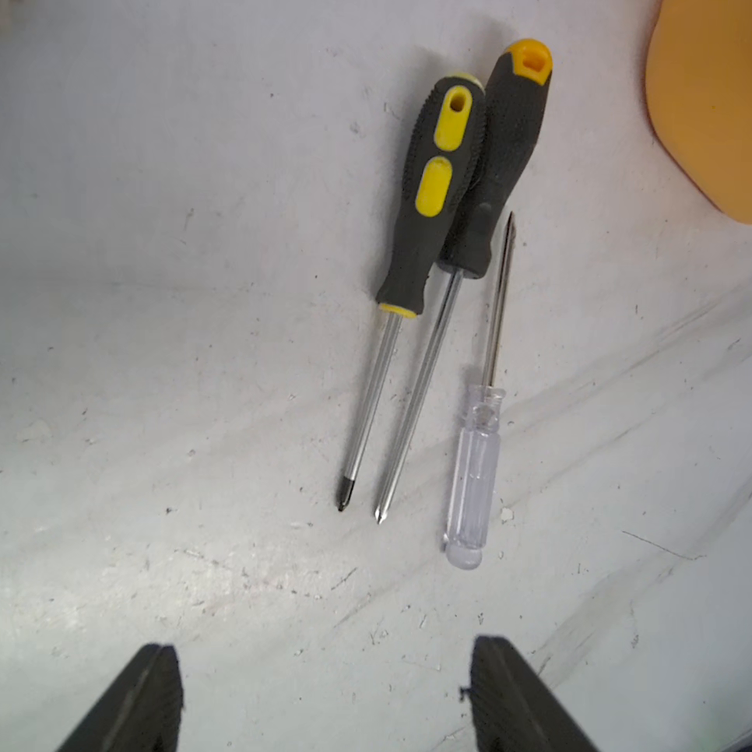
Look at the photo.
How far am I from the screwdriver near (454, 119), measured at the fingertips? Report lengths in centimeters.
~16.4 cm
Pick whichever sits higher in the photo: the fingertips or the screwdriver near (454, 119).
the screwdriver near (454, 119)
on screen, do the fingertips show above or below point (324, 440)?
below
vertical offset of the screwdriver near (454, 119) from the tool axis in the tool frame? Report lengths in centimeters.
up by 7.6 cm
